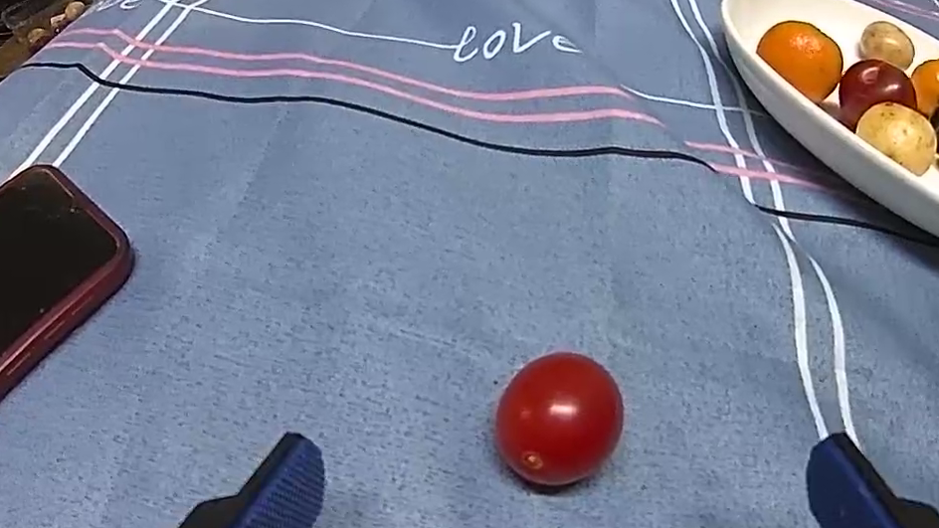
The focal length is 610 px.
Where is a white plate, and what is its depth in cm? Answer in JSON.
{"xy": [930, 201], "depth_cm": 20.8}
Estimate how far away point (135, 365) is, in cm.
14.4
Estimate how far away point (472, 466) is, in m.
0.145
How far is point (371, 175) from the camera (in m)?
0.211
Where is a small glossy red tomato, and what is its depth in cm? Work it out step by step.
Location: (560, 412)
Endpoints: (559, 352), (559, 485)
Apparent size = 485 - 352 = 133 px
True size ~ 3.1 cm
Depth = focal length * true size / apparent size = 610 * 3.1 / 133 = 14.2 cm
